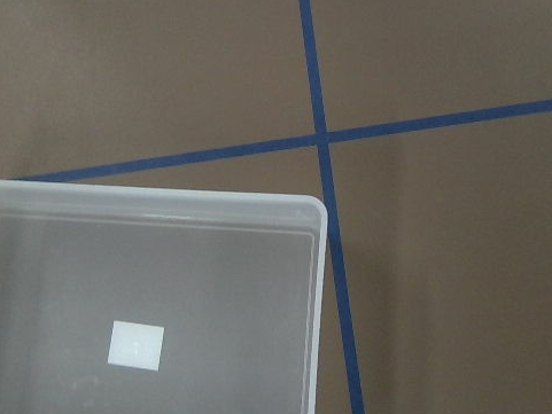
Prompt: Camera-to-pixel (165, 24) range? No need to be exact.
Response: 51 cm.

Prompt: Estimate depth: pixel (57, 283). No need to be exact.
Response: 48 cm.

Prompt: Out of pixel (428, 379) and pixel (21, 64), which is closer in?
Response: Pixel (428, 379).

Prompt: Roughly how far is pixel (262, 138) from pixel (239, 114) in the actual scene? No need to be exact.
Response: 3 cm.

Prompt: Any idea how far pixel (21, 64) is from pixel (57, 283)? No need to be exact.
Response: 22 cm.

